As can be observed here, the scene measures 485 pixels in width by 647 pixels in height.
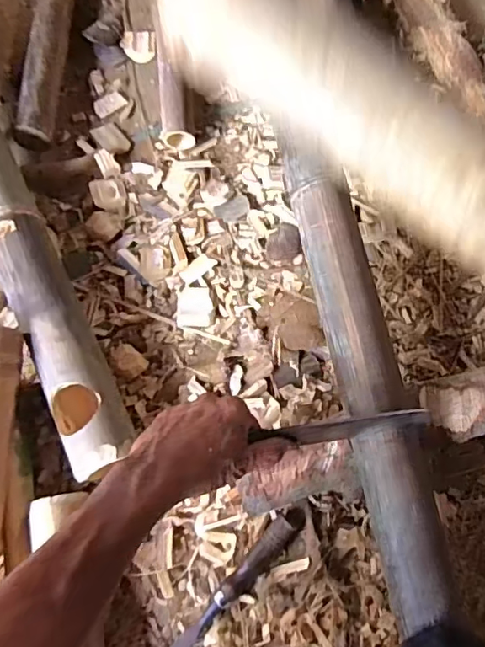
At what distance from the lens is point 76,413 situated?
673 millimetres

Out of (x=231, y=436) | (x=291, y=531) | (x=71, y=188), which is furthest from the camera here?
(x=71, y=188)

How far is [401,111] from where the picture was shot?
0.245 m

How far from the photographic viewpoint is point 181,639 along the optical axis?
1.947ft

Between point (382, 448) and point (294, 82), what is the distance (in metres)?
0.370

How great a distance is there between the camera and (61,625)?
1.170 feet

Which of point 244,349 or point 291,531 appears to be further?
point 244,349

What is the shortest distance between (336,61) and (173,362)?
497mm

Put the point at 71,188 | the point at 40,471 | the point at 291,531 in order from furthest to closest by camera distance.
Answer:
the point at 71,188 > the point at 40,471 > the point at 291,531

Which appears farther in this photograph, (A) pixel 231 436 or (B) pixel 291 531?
(B) pixel 291 531

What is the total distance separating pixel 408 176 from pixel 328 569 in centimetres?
47.0

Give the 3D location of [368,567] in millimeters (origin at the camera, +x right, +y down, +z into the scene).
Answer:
(147, 273, 583)

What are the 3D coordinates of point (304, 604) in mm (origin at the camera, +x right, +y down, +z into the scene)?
(74, 303, 578)

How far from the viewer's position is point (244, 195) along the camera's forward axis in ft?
2.504

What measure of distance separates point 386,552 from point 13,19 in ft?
3.093

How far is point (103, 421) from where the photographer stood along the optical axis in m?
0.626

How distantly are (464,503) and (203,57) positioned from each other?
53.4 centimetres

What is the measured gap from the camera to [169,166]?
0.796 meters

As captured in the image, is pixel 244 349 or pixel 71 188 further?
pixel 71 188

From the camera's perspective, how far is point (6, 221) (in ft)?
2.339

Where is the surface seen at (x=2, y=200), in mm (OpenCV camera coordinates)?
(-272, -149, 724)

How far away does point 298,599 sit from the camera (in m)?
0.580

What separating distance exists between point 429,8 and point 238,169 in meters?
0.374
